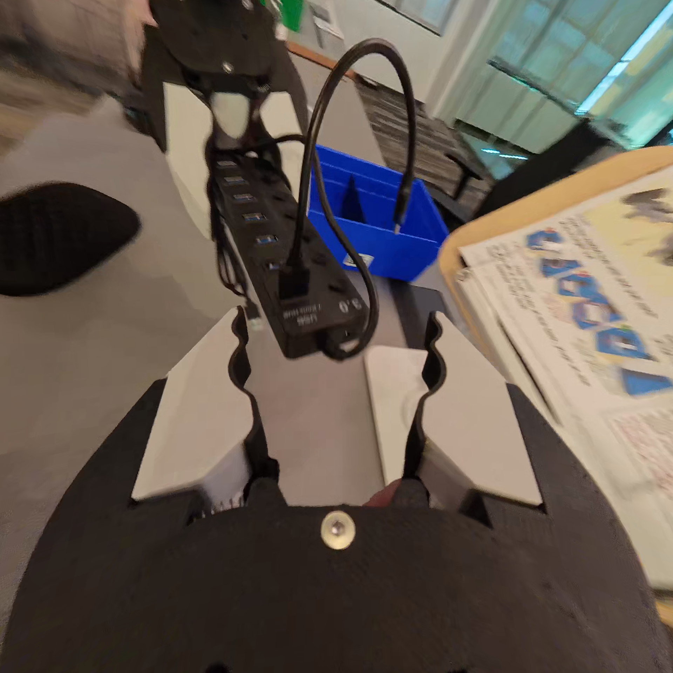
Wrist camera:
how far between the point at [287, 97] and the point at [632, 73]
In mm, please.
6892
In the actual world, the point at [1, 469] is how far from the point at [579, 59]? In mm, please.
6598
Which is nearer to us in this shot, the point at [579, 59] or the point at [22, 297]?
point at [22, 297]
Which is the far one, the point at [632, 73] or the point at [636, 376]?
point at [632, 73]
